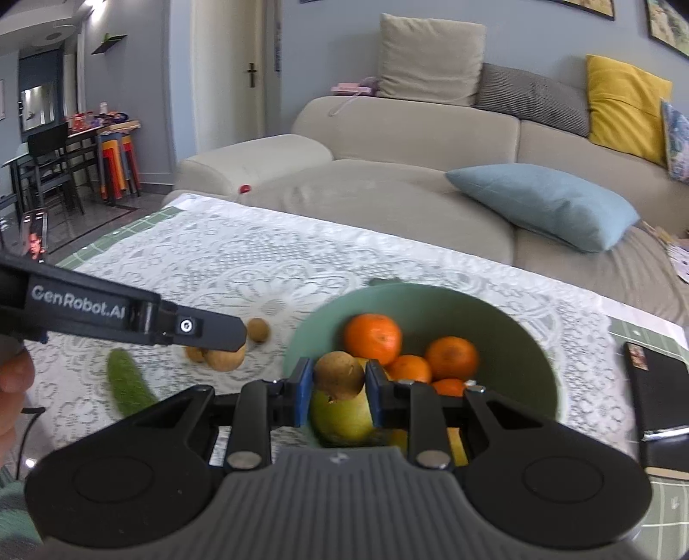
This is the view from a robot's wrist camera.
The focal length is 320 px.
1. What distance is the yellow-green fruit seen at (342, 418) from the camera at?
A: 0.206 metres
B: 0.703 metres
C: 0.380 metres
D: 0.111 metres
A
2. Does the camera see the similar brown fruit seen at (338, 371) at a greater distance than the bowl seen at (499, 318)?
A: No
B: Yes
A
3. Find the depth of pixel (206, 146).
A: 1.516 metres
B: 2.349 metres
B
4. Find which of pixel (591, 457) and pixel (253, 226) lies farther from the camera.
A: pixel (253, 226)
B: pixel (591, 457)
A
